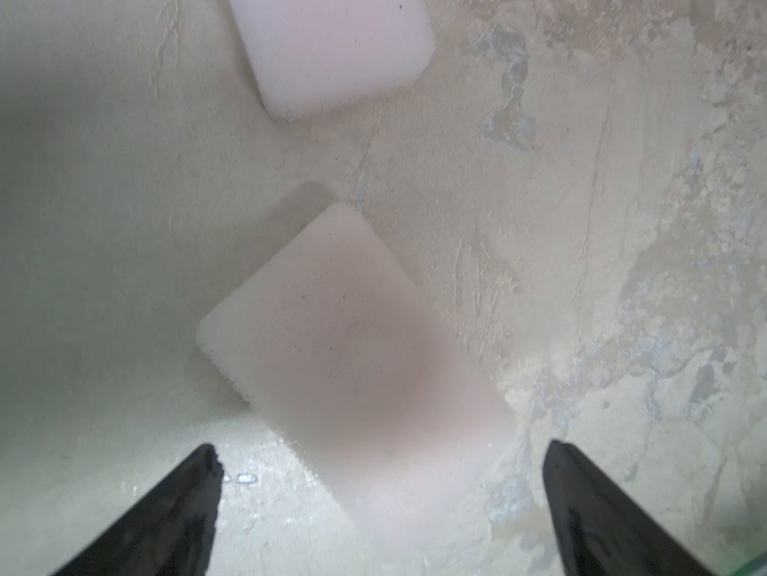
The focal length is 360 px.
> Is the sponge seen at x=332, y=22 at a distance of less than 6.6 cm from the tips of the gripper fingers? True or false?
False.
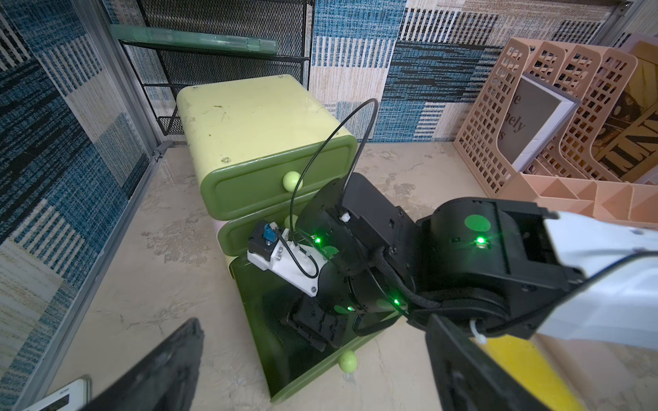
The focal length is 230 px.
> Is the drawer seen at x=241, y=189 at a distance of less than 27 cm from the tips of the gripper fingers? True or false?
True.
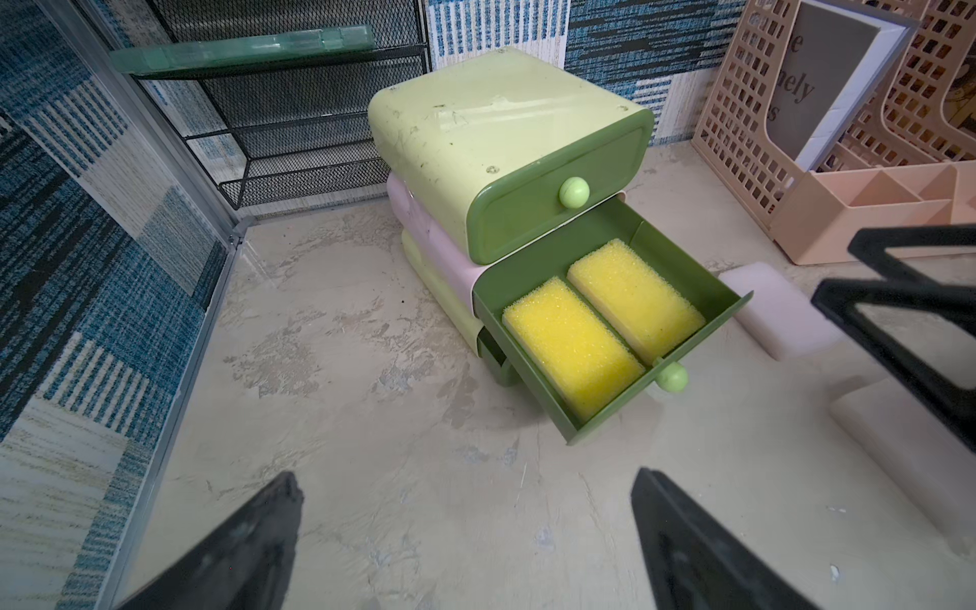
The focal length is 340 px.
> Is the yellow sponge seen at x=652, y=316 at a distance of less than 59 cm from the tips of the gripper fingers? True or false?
True.
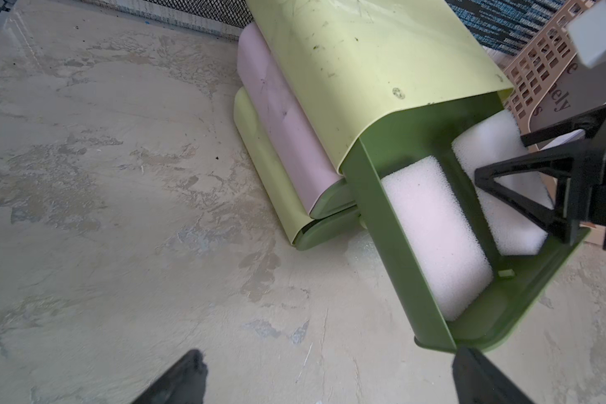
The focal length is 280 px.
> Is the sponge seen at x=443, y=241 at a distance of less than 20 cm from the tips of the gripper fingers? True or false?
True.
